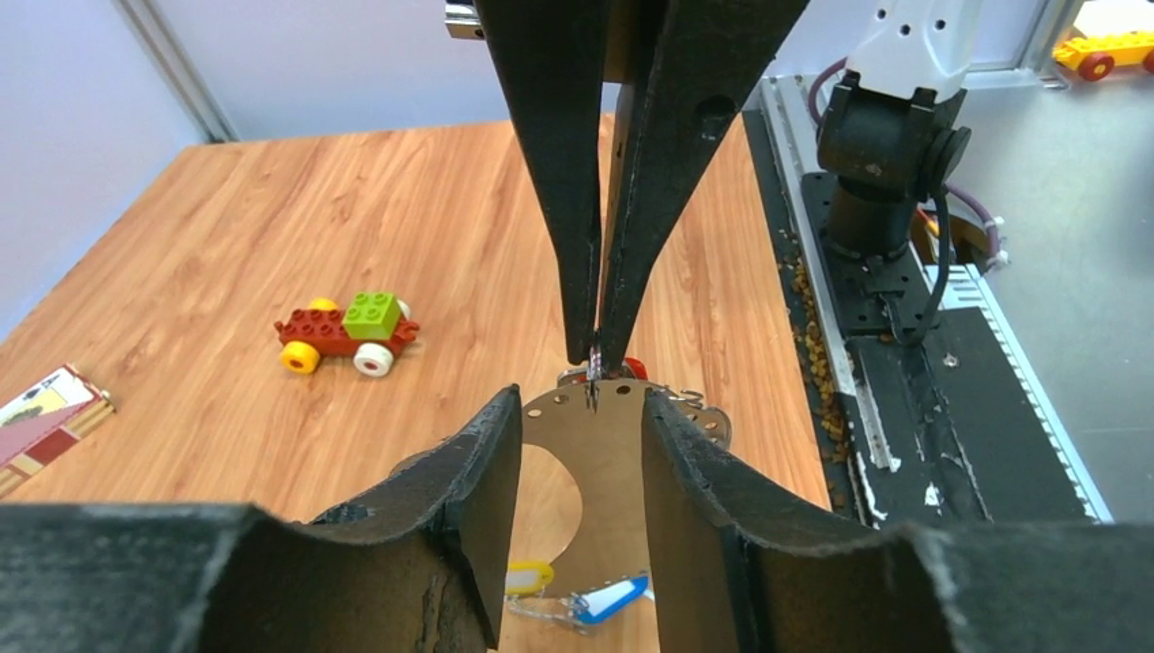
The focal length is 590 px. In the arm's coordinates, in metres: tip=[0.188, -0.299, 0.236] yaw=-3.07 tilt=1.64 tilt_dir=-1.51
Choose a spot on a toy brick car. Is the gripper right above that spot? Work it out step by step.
Toy brick car: pixel (366, 332)
Spot straight below the gripper: (648, 650)
Offset right in the image: about -0.195 m
Offset up in the image: about 0.212 m
Image right, in the arm's axes = (cos(yaw), sin(yaw)) = (cos(-3.07), sin(-3.07)) = (-0.997, -0.072)
Image up, in the arm's axes = (-sin(yaw), cos(yaw)) = (0.072, -0.997)
Move = offset right * image right + offset up * image up = -0.195 * (-0.997, -0.072) + 0.212 * (0.072, -0.997) = (0.210, -0.197) m
Target = tip + move = (0.188, -0.299) + (0.210, -0.197) = (0.398, -0.496) m
Distance to move = sqrt(0.210^2 + (-0.197)^2) = 0.288 m
Lined up (within 0.02 m)? 0.288 >= 0.02, so no
